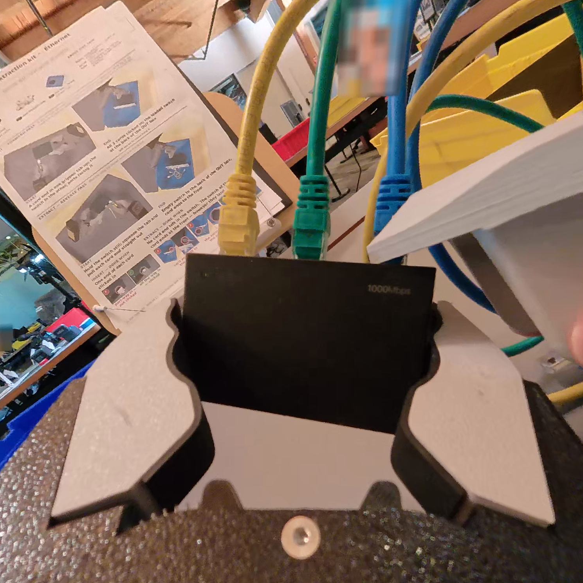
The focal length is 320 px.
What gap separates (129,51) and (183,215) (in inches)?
10.60

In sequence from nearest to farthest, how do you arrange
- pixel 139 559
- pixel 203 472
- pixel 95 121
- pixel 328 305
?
pixel 139 559
pixel 203 472
pixel 328 305
pixel 95 121

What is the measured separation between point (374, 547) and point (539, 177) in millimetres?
80

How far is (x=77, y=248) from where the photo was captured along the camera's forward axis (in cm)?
45.0

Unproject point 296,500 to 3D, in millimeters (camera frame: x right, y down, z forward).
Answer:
(4, 142, 199)

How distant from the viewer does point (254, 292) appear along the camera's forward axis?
0.108 m

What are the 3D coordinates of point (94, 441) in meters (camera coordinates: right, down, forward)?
(-0.042, 0.032, 0.066)

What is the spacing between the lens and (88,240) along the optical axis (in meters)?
0.452

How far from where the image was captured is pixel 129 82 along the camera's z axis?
1.655 feet

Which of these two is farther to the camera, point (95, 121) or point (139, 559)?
point (95, 121)

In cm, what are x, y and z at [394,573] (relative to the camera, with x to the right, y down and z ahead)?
(1.5, 4.1, 4.1)

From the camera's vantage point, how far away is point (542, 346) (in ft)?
0.613

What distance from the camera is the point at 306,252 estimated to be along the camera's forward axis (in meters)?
0.114

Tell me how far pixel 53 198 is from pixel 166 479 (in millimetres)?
527

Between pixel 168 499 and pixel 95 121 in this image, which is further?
pixel 95 121

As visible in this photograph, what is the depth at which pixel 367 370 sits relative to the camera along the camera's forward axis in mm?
100

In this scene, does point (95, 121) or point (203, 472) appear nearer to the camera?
point (203, 472)

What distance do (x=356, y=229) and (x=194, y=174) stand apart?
0.265 metres

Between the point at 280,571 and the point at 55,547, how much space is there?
3.7 cm

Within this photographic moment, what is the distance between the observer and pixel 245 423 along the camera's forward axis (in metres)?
0.300

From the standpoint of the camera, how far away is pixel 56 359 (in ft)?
4.896

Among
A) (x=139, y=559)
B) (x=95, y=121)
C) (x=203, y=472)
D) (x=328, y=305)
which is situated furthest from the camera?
(x=95, y=121)
